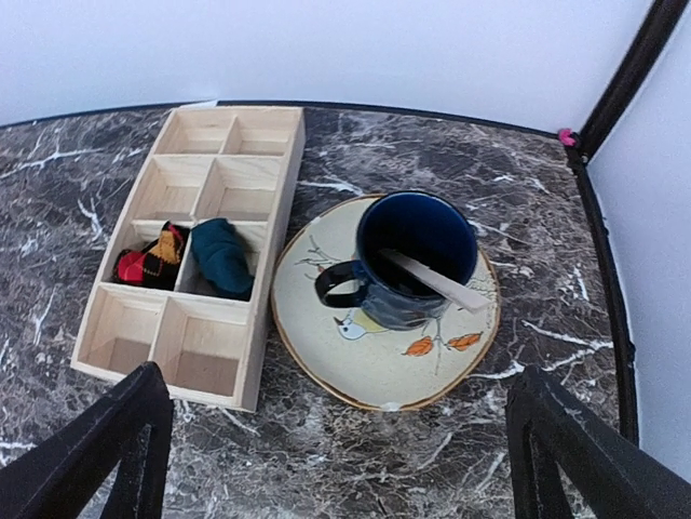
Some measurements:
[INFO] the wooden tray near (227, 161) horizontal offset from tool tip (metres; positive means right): -0.115
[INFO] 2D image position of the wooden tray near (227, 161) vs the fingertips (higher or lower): higher
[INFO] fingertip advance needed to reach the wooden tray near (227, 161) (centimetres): 30.0
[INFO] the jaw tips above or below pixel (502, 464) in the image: above
